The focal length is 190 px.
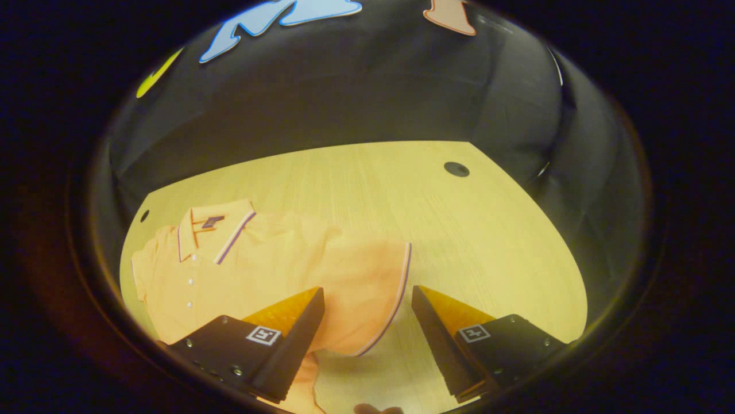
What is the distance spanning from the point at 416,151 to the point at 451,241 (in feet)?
0.88

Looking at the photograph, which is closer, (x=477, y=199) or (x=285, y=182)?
(x=477, y=199)

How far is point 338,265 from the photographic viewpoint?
0.19 metres

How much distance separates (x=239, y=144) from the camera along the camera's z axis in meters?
0.33

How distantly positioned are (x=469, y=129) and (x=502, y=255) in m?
0.41

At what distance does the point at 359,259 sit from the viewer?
19.8 cm

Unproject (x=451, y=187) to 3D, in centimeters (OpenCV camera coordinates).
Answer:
(14.4, -4.7, 29.3)

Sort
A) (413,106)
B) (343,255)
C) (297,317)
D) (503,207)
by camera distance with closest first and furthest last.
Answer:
(297,317), (343,255), (503,207), (413,106)

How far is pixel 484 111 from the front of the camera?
0.35m

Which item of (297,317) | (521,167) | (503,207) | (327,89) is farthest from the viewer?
(521,167)

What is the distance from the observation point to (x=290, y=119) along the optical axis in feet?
1.07

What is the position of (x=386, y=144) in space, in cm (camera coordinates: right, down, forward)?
(4.6, -18.6, 41.8)

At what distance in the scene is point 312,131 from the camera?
36.6 centimetres

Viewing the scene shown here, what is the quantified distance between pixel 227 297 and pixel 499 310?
1.008 ft

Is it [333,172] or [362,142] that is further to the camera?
[362,142]

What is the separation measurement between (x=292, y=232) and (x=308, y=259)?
0.175ft

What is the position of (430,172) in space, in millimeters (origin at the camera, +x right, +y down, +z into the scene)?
(120, -85, 328)

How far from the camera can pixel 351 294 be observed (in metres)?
0.17

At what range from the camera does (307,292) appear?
0.430 ft

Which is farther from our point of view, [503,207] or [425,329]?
[503,207]

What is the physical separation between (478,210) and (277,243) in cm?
29.3

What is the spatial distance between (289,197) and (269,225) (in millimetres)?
69

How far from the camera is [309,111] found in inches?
12.70
